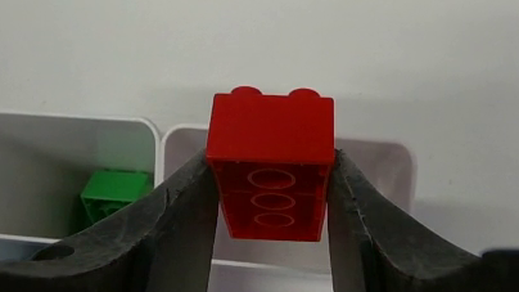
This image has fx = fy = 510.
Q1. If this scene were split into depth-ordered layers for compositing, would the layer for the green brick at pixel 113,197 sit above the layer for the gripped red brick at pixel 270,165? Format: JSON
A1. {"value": "no"}

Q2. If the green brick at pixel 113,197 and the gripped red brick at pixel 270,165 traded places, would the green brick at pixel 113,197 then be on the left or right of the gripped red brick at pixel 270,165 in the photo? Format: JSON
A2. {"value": "right"}

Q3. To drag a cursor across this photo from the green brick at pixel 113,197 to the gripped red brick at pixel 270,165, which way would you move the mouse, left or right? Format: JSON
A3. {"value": "right"}

